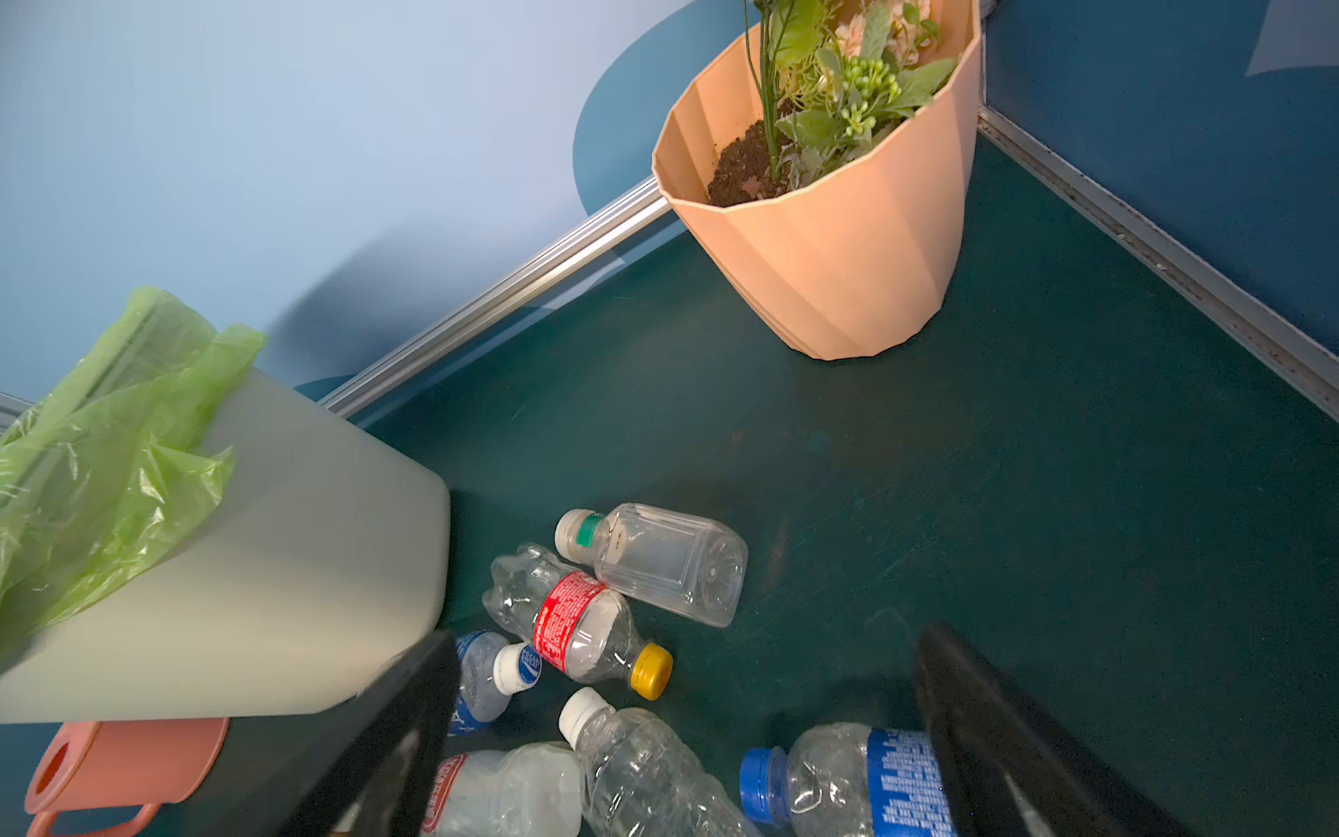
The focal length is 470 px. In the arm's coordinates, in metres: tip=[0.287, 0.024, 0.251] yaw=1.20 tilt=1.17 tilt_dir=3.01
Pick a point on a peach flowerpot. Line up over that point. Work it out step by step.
Peach flowerpot: at (834, 253)
Spot straight below the gripper: (876, 722)
Gap right in the picture ~ 0.051 m, ignoring height (the point only appears left of the landing spot because of the viewpoint)
Gap up in the picture ~ 0.201 m
Picture right, in the arm's axes = (cos(yaw), sin(yaw)) = (cos(1.20), sin(1.20)) = (0.362, 0.932)
Picture up, in the arm's axes = (-sin(yaw), cos(yaw)) = (-0.932, 0.362)
Move = gap right * picture right + gap up * picture up = 0.051 * (0.362, 0.932) + 0.201 * (-0.932, 0.362) = (-0.169, 0.120) m
Goal = tip + move = (0.287, 0.024) + (-0.169, 0.120) = (0.118, 0.144) m
Length of the move = sqrt((-0.169)**2 + 0.120**2) = 0.207 m
Lined up before the move (within 0.02 m)? 0.207 >= 0.02, so no
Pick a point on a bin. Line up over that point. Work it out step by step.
Bin: at (253, 543)
Spot straight below the gripper: (876, 722)
Gap right in the picture ~ -0.369 m
Gap up in the picture ~ 0.103 m
Picture right, in the arm's axes = (cos(yaw), sin(yaw)) = (cos(1.20), sin(1.20)) = (0.362, 0.932)
Picture up, in the arm's axes = (-sin(yaw), cos(yaw)) = (-0.932, 0.362)
Move = gap right * picture right + gap up * picture up = -0.369 * (0.362, 0.932) + 0.103 * (-0.932, 0.362) = (-0.230, -0.307) m
Goal = tip + move = (0.287, 0.024) + (-0.230, -0.307) = (0.057, -0.283) m
Length of the move = sqrt((-0.230)**2 + (-0.307)**2) = 0.384 m
Lined up before the move (within 0.02 m)? 0.384 >= 0.02, so no
